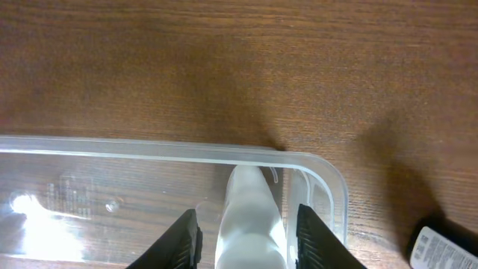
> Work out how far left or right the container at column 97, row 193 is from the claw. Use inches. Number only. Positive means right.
-4.9
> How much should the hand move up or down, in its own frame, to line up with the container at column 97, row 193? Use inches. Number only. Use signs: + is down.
2.6
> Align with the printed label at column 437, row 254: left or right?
right
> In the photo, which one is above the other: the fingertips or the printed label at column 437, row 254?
the fingertips
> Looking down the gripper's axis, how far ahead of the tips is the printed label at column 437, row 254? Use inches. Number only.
2.0
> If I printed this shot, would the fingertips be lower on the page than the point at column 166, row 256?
no
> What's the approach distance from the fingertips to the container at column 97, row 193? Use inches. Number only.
3.9
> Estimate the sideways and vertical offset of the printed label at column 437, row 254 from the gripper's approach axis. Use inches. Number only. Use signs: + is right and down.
[5.6, 3.1]
